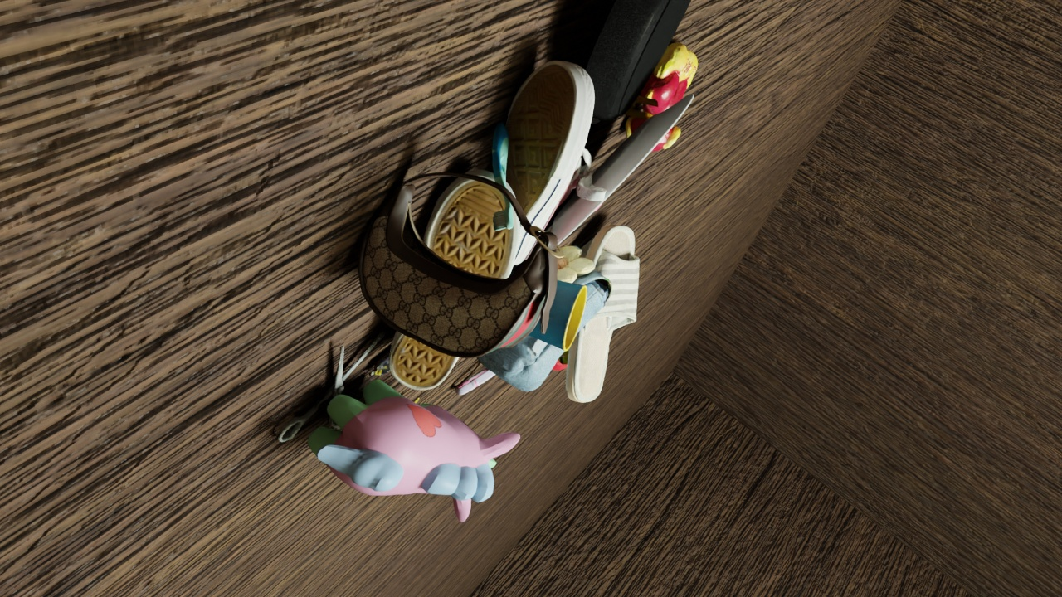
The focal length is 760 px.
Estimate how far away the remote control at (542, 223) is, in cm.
93.3
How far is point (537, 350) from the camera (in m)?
0.910
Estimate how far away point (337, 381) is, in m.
0.757
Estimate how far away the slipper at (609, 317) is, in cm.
113.0
